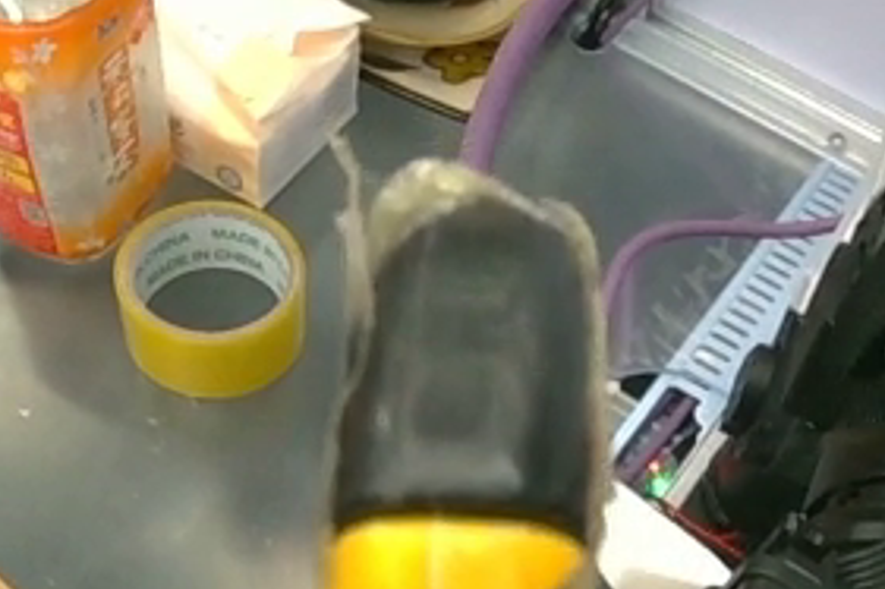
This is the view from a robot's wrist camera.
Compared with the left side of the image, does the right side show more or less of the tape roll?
Less.

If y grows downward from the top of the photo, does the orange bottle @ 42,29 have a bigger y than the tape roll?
No.

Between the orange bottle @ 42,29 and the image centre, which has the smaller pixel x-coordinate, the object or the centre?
The object.

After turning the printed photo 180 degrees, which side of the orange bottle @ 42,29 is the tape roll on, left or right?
Left.

